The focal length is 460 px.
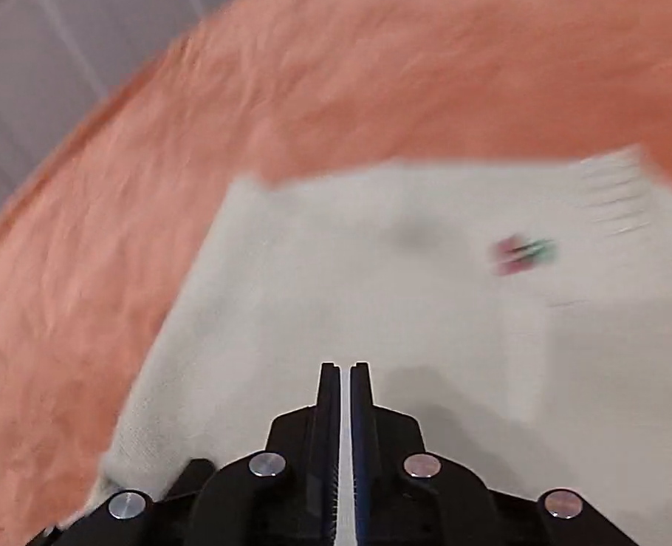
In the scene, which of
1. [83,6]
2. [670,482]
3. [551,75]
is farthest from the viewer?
[83,6]

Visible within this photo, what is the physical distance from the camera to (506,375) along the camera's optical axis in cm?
15.4

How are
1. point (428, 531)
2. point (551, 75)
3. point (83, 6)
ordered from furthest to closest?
1. point (83, 6)
2. point (551, 75)
3. point (428, 531)

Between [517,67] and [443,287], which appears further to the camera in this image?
[517,67]

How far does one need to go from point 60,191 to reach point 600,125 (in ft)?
1.408

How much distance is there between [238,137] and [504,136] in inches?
7.31

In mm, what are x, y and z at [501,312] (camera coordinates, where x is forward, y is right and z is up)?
(170, 64, -16)

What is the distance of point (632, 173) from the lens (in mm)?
182

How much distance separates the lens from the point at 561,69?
0.882 feet

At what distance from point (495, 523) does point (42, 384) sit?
262 mm

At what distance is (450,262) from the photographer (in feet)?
0.622

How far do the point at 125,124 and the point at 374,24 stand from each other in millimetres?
257

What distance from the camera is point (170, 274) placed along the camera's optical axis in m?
0.251

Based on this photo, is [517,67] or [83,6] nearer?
[517,67]

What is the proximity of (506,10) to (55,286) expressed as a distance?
43.4 cm

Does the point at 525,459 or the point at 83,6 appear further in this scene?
the point at 83,6

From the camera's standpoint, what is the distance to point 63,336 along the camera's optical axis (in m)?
0.246

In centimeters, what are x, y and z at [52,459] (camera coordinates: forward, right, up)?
(19.5, -15.1, -10.0)

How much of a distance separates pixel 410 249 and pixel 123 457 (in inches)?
6.05

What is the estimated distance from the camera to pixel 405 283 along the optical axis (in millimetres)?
188

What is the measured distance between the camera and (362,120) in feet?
0.946

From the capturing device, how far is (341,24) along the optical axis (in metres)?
0.398

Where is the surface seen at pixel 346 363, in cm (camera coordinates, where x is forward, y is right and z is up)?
(17.4, 0.4, -3.5)
